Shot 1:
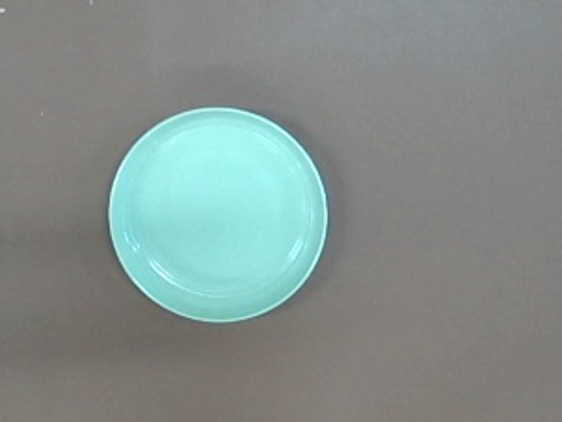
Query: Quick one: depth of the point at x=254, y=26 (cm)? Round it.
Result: ~65cm.
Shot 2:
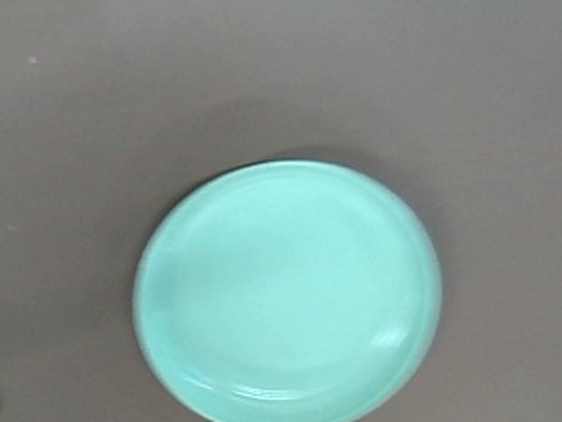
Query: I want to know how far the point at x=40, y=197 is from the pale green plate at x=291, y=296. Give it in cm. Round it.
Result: ~18cm.
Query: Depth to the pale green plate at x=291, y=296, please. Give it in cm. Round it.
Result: ~50cm.
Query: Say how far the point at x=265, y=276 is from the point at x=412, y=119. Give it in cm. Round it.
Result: ~14cm.
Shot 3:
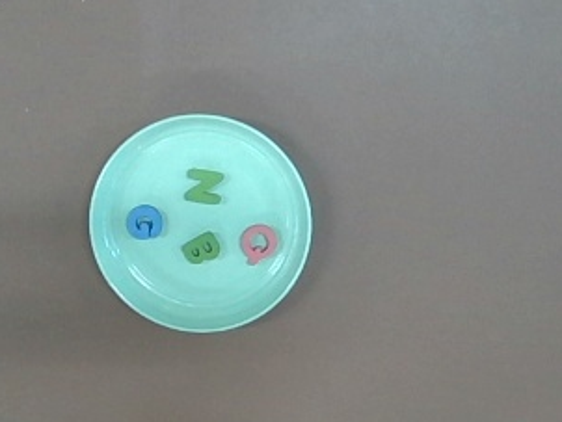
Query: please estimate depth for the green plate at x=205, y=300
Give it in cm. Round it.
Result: ~67cm.
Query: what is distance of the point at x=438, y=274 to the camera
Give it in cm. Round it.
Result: ~68cm.
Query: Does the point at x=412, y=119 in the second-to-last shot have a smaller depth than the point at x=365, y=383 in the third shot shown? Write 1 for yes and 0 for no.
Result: 1
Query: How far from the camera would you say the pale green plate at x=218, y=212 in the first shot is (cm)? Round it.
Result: ~68cm.
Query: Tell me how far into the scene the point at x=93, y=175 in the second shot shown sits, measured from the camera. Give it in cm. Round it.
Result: ~46cm.
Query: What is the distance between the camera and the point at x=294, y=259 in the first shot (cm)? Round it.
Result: ~67cm.
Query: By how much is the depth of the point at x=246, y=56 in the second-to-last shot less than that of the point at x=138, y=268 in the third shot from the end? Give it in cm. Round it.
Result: 22cm.
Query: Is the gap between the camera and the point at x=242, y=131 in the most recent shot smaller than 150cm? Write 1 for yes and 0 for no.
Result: 1
